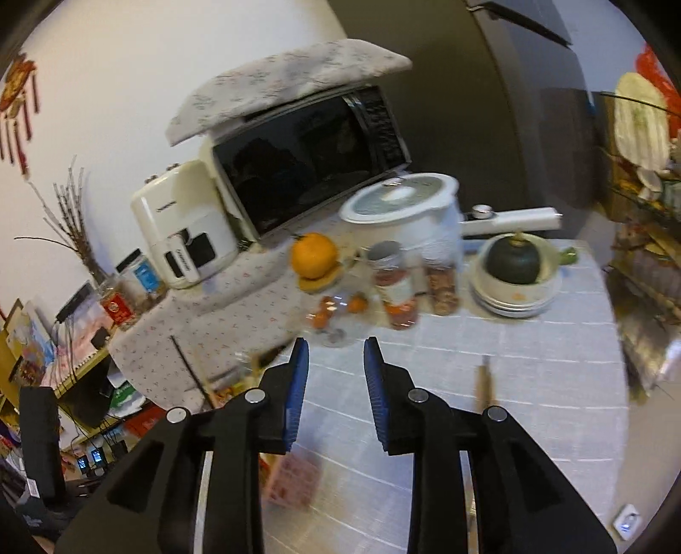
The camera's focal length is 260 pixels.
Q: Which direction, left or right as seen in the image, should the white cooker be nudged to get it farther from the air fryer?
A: Right
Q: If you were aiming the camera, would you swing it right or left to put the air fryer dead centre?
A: Left
